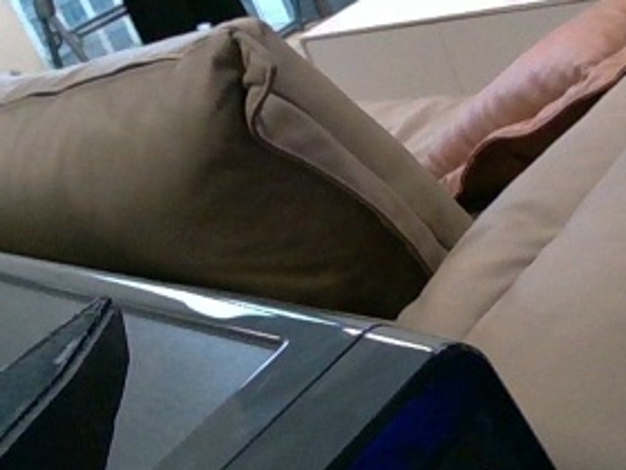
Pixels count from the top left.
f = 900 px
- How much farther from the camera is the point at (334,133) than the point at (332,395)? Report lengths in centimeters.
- 40.5 cm.
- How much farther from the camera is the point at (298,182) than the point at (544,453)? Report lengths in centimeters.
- 38.7 cm.
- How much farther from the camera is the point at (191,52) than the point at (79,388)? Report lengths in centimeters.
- 54.5 cm.
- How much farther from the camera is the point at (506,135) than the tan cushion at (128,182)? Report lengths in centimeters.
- 32.6 cm.
